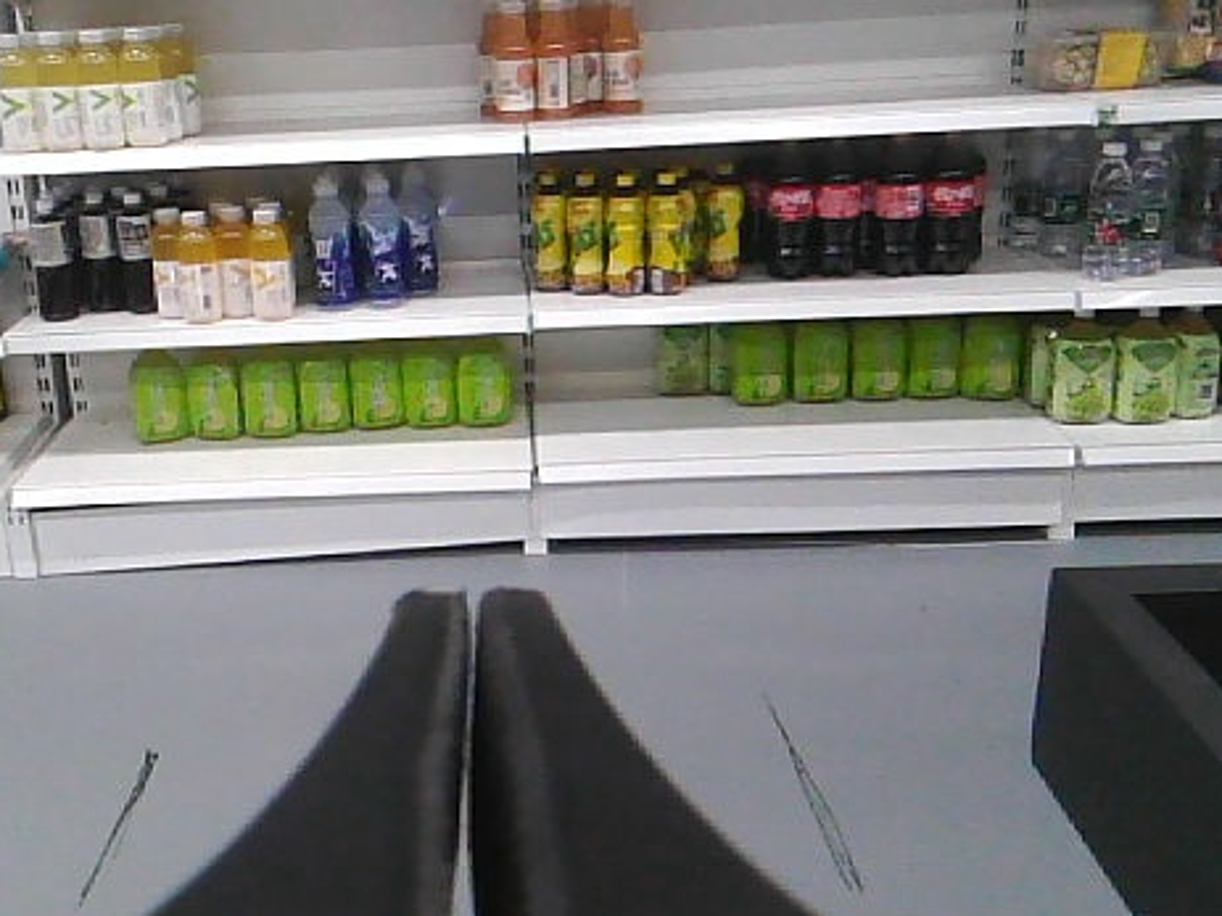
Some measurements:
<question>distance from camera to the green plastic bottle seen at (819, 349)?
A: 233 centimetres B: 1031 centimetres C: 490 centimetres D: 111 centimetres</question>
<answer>A</answer>
